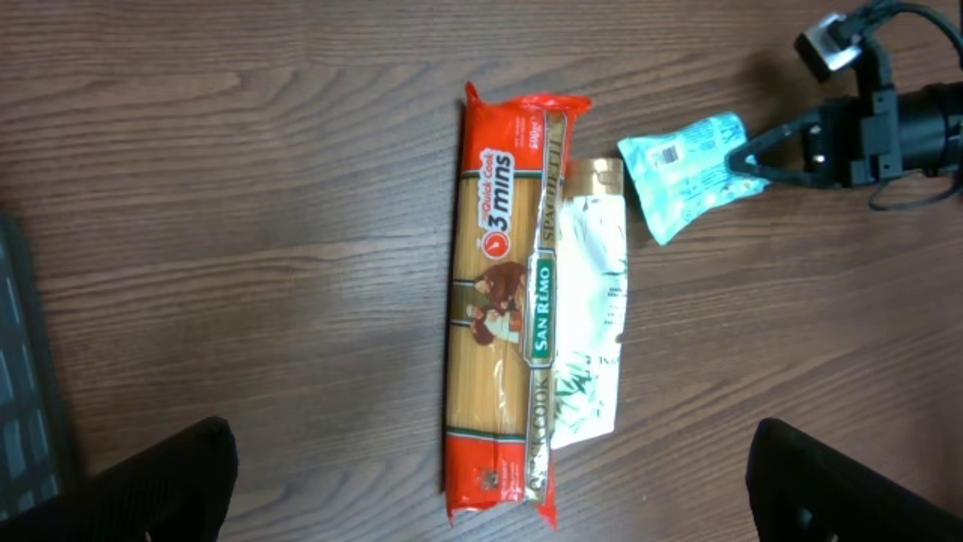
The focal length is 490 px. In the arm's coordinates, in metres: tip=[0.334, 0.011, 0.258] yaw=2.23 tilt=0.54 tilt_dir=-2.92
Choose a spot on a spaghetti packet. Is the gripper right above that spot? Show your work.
Spaghetti packet: at (500, 413)
Going straight down, the gripper lands at: (391, 326)
Gap right in the picture ≈ 0.072 m
Gap up in the picture ≈ -0.057 m
Picture right, in the arm's axes = (cos(yaw), sin(yaw)) = (cos(2.23), sin(2.23)) = (-0.612, 0.790)
Picture up, in the arm's axes = (-sin(yaw), cos(yaw)) = (-0.790, -0.612)
Move = gap right * picture right + gap up * picture up = 0.072 * (-0.612, 0.790) + (-0.057) * (-0.790, -0.612) = (0.001, 0.092) m
New position = tip + move = (0.334, 0.011) + (0.001, 0.092) = (0.335, 0.103) m
Distance to move = sqrt(0.001^2 + 0.092^2) = 0.092 m
Lined up (within 0.02 m)? 0.092 >= 0.02, so no
